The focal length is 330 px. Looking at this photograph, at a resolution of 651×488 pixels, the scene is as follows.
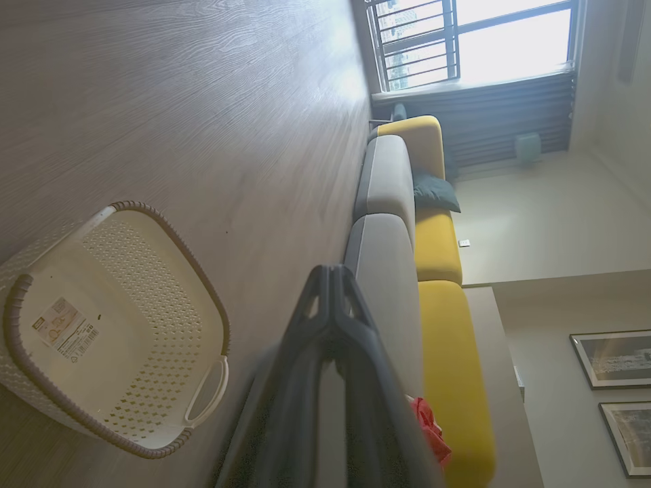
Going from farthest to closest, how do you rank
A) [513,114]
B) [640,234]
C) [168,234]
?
1. [513,114]
2. [640,234]
3. [168,234]

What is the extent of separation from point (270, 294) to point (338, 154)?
1.164 metres

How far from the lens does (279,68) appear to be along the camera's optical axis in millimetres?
1266

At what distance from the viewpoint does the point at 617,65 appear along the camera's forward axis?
286.2 centimetres

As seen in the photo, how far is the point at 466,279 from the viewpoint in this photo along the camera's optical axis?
251.1 centimetres

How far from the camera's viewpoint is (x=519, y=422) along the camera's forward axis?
64.82 inches

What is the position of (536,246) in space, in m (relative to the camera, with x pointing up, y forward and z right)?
(-0.020, 2.551, 1.677)

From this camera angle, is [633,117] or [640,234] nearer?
[640,234]

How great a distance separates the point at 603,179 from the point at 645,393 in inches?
79.25

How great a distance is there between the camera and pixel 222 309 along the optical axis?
0.550 meters

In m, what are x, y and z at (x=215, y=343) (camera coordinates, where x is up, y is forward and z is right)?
(-0.164, 0.552, -0.181)

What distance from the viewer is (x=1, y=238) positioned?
0.406m

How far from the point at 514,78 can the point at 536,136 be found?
645 mm

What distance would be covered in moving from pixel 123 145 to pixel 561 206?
10.898ft

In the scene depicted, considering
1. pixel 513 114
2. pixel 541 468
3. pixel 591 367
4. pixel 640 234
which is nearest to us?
pixel 541 468

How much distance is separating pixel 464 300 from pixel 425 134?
1568 millimetres

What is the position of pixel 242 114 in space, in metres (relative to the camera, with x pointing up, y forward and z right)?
(0.383, 0.973, -0.247)

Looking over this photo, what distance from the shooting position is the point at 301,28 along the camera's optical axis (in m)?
1.571

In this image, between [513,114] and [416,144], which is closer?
[416,144]

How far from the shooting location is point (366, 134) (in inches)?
116.38

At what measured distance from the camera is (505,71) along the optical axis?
3.448 metres

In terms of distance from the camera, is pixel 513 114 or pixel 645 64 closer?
pixel 645 64

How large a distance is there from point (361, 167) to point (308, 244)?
4.503 feet
